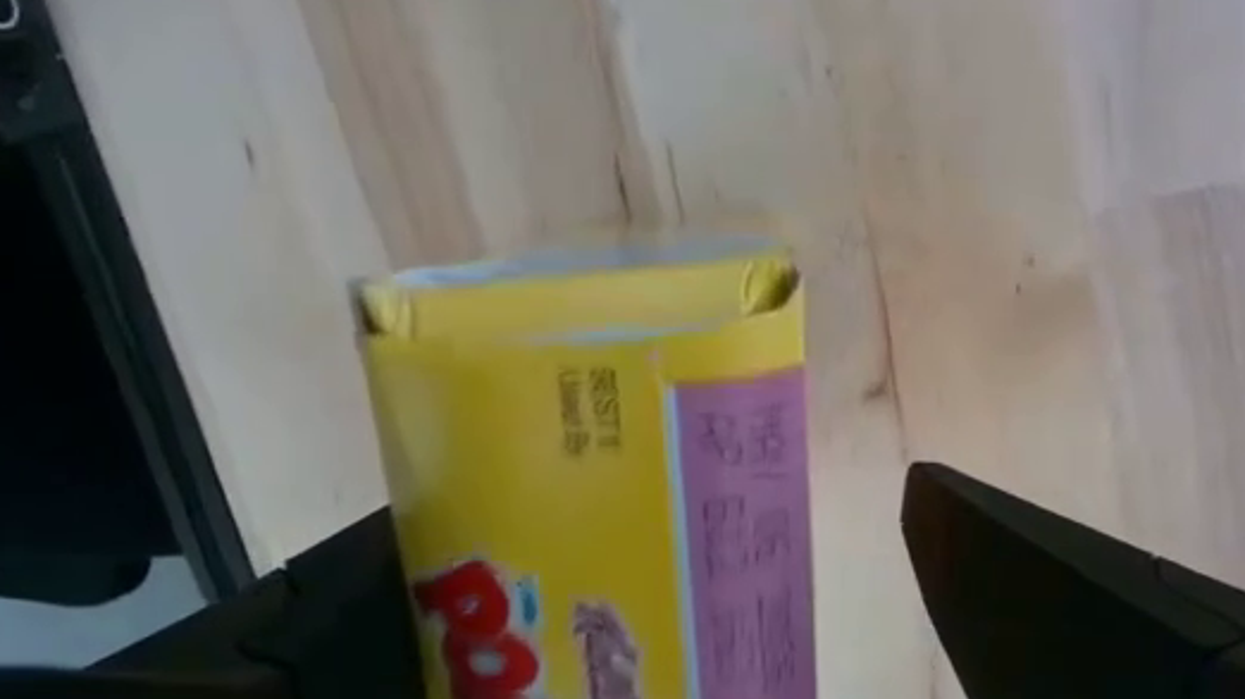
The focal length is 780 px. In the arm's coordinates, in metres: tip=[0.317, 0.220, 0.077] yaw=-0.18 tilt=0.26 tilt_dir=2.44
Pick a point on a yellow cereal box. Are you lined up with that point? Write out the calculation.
Yellow cereal box: at (595, 545)
Spot straight below the gripper: (715, 510)
Error right in the picture ≈ -0.004 m
Error up in the picture ≈ 0.016 m, ignoring height (the point only appears below the landing spot because of the viewpoint)
Picture right, in the arm's axes = (cos(yaw), sin(yaw)) = (cos(-0.18), sin(-0.18)) = (0.984, -0.179)
Picture up, in the arm's axes = (-sin(yaw), cos(yaw)) = (0.179, 0.984)
Move = error right × picture right + error up × picture up = -0.004 × (0.984, -0.179) + 0.016 × (0.179, 0.984) = (-0.001, 0.016) m
New position = tip + move = (0.317, 0.220) + (-0.001, 0.016) = (0.316, 0.236) m
Distance to move = √((-0.001)² + 0.016²) = 0.016 m
Lined up (within 0.02 m)? 0.016 < 0.02, so yes
